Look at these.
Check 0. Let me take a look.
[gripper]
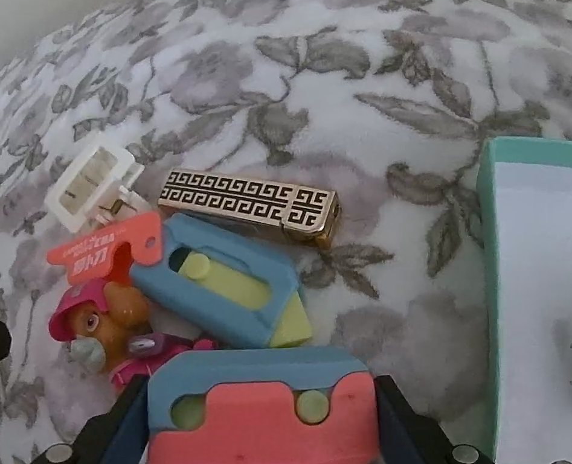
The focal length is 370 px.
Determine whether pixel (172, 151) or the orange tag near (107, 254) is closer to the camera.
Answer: the orange tag near (107, 254)
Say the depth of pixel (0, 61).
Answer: 458 mm
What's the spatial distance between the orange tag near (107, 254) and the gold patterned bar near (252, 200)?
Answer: 67 mm
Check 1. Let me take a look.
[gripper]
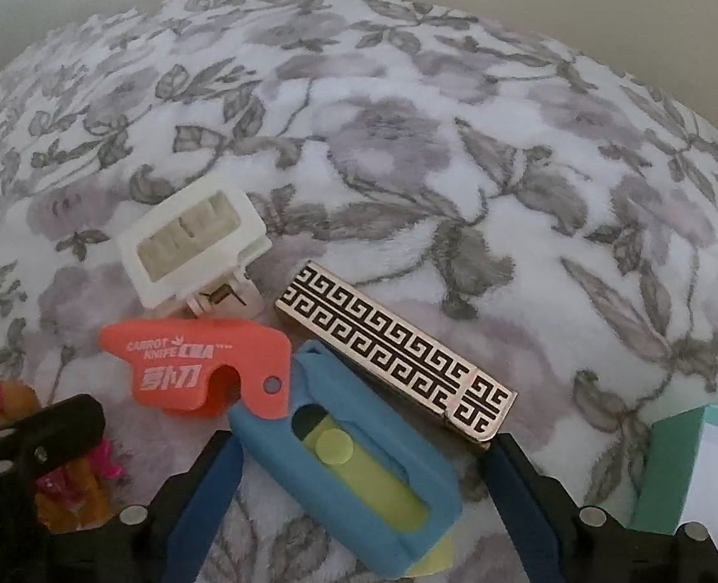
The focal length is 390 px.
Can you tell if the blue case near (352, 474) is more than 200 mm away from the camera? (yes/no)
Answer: no
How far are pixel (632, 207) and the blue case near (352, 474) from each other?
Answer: 167 mm
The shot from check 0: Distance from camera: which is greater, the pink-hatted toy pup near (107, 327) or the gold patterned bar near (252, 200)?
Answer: the gold patterned bar
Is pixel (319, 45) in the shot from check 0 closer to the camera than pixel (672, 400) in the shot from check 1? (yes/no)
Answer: no
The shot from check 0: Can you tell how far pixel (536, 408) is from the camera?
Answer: 97 mm
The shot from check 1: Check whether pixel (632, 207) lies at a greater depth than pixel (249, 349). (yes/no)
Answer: yes
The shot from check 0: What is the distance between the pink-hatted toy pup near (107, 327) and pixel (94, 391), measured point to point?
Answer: 50 mm
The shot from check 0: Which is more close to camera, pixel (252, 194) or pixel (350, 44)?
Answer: pixel (252, 194)
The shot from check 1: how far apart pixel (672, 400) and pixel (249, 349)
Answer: 159 mm
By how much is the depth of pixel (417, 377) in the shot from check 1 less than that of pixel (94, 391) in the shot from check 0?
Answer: 35 mm
